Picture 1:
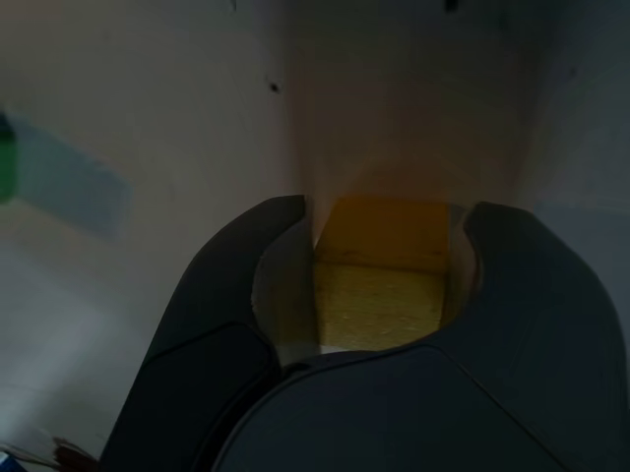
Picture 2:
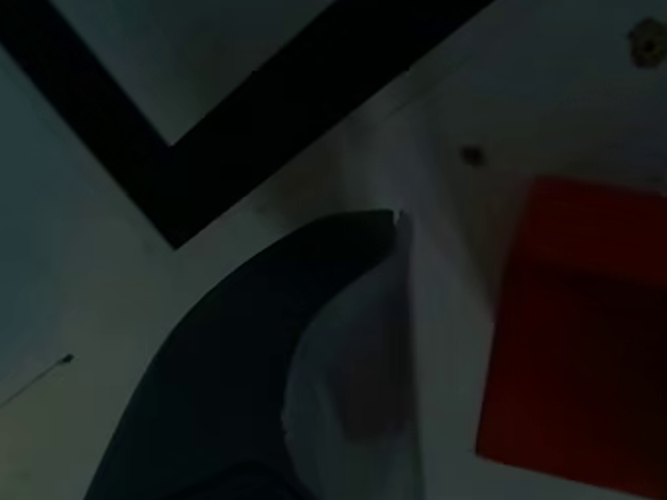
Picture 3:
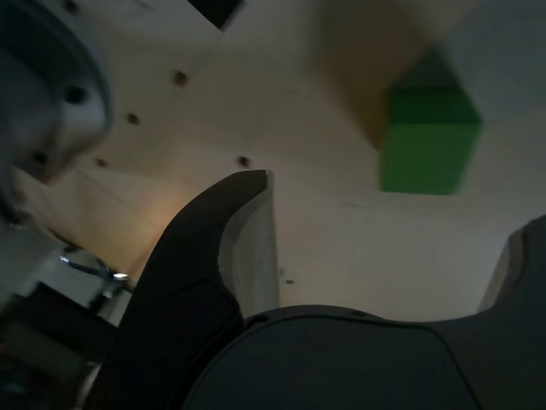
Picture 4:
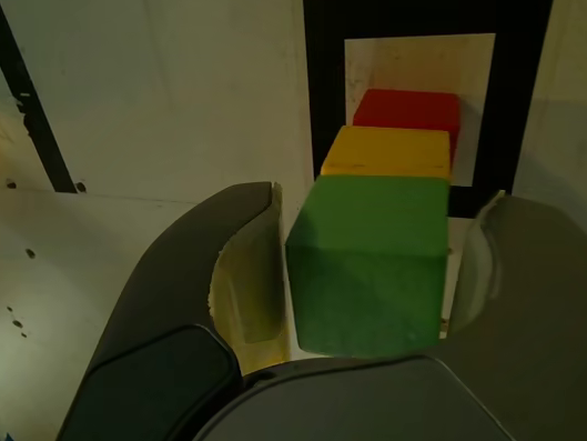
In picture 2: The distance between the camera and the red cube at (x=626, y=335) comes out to 11cm.
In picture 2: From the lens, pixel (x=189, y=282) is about 19cm away.
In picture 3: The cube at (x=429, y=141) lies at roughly 15cm from the camera.
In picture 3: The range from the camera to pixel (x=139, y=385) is 6cm.
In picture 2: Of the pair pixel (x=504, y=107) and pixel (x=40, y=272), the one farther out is pixel (x=40, y=272).
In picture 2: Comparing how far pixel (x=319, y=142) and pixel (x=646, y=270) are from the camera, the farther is pixel (x=319, y=142).
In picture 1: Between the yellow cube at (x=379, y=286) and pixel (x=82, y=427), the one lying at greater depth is pixel (x=82, y=427).
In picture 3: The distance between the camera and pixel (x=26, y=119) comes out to 19cm.
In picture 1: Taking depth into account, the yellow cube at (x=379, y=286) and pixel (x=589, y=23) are 9cm apart.
